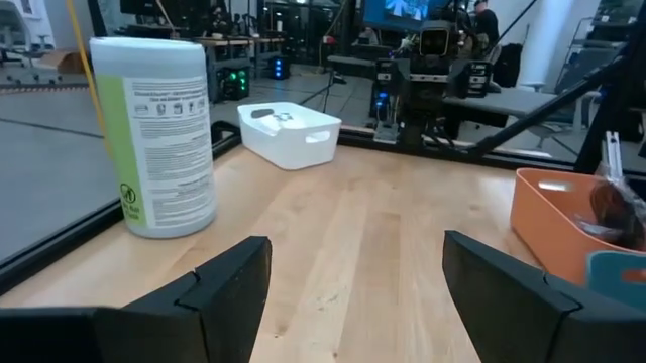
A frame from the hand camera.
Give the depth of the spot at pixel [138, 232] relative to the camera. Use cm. 37.7 centimetres
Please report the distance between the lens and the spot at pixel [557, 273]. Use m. 0.358 metres
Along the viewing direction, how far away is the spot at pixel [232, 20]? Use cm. 482.5 centimetres
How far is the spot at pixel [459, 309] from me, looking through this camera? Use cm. 9.5 centimetres
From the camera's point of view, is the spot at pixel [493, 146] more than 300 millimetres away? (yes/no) yes
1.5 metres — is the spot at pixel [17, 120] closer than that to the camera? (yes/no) no
